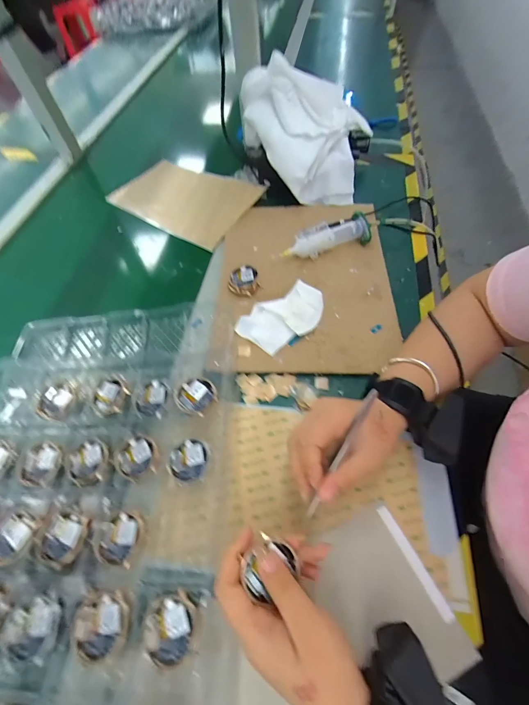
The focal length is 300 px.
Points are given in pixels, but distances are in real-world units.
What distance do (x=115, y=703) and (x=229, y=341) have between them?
13.13 inches

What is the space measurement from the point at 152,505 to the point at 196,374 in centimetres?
14.9

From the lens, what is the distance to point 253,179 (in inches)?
22.67

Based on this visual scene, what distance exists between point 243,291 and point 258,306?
3.8 cm

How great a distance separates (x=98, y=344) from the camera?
0.42 m

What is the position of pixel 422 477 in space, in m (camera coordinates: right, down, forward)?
(0.167, 0.132, 0.321)

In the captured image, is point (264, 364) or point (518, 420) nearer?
point (518, 420)

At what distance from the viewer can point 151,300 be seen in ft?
3.01

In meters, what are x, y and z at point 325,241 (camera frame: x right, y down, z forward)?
(0.092, -0.167, 0.457)

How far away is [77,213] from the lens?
71.5cm

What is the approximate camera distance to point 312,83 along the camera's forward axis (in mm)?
534

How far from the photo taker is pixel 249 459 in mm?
338

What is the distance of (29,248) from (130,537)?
71.6 cm

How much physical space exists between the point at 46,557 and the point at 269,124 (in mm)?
646

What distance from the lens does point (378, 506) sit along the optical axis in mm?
308

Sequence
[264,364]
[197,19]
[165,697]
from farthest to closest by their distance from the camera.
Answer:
[197,19] → [264,364] → [165,697]

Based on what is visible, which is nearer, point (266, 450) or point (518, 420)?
point (518, 420)

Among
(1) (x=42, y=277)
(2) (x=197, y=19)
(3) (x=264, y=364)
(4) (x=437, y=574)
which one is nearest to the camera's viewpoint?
(4) (x=437, y=574)

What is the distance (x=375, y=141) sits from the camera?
1.949 ft

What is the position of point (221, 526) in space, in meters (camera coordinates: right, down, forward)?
(-0.043, 0.174, 0.305)

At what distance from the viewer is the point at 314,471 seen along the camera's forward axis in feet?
0.83

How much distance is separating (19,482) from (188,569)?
0.664 feet

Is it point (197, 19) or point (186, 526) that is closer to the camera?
point (186, 526)
